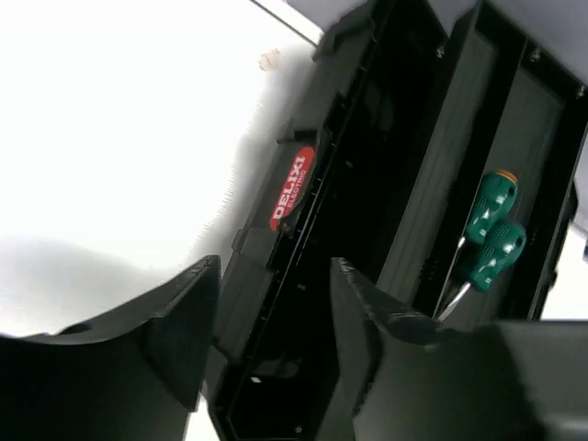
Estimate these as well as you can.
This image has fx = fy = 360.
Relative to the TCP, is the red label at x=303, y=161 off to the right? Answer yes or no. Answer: yes
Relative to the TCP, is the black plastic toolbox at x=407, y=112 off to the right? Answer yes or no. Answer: yes
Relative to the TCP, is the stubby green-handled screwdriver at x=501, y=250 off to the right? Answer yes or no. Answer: yes
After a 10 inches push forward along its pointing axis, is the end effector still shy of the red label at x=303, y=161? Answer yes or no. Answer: no
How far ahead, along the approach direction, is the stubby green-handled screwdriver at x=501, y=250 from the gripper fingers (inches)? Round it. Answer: It's 3 inches.
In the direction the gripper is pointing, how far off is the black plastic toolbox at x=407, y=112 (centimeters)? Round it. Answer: I'd say 19 centimeters.
